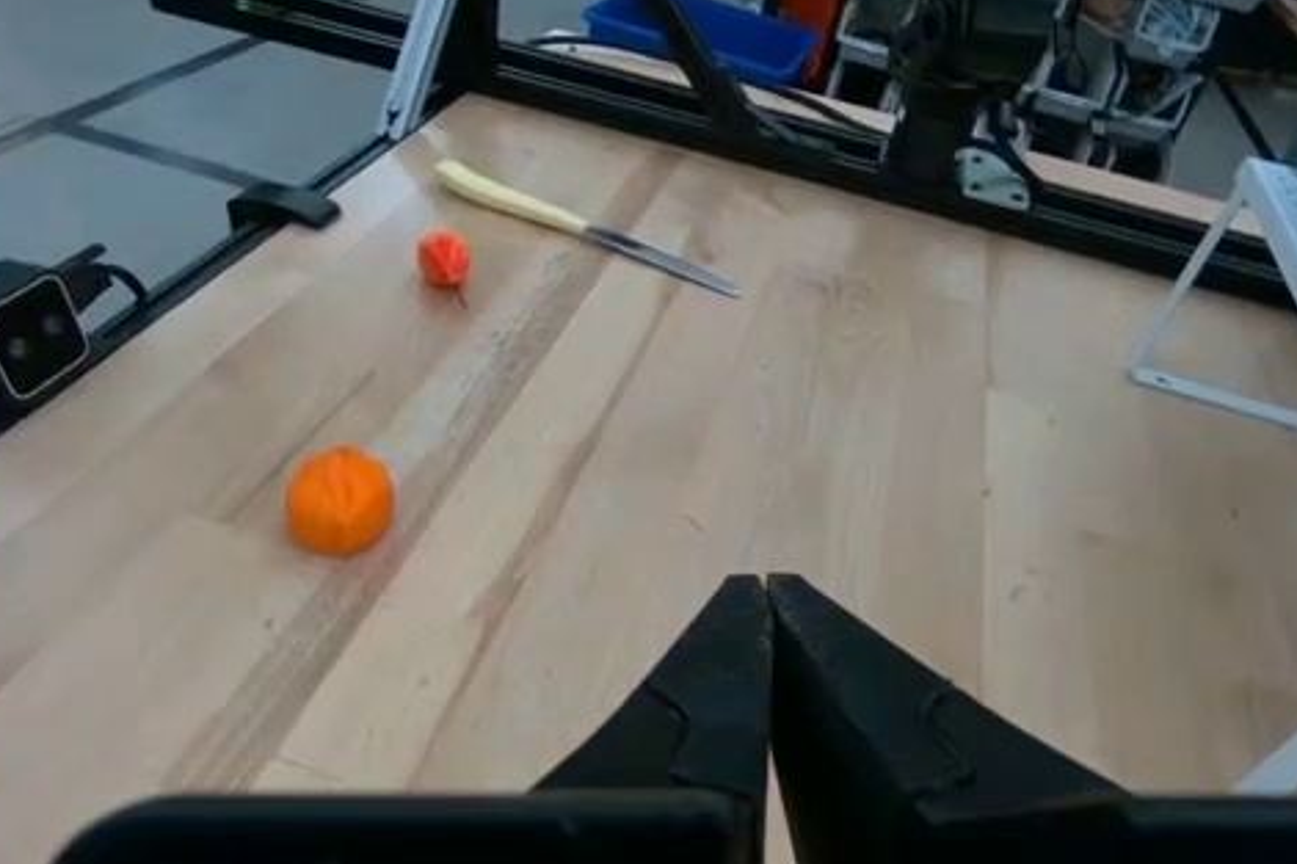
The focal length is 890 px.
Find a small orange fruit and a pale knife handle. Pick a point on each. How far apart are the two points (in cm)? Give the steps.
Small orange fruit: pixel (340, 492), depth ≈ 34.4 cm
Pale knife handle: pixel (467, 186), depth ≈ 57.2 cm
Offset in the image plane ≈ 18.8 cm
Depth offset = 57.2 - 34.4 = 22.8 cm
Distance = sqrt(offset in the image plane^2 + depth offset^2) = sqrt(18.8^2 + 22.8^2) = 29.6 cm
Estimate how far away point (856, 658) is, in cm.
8.0
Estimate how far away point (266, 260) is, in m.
0.495
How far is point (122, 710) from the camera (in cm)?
29.3
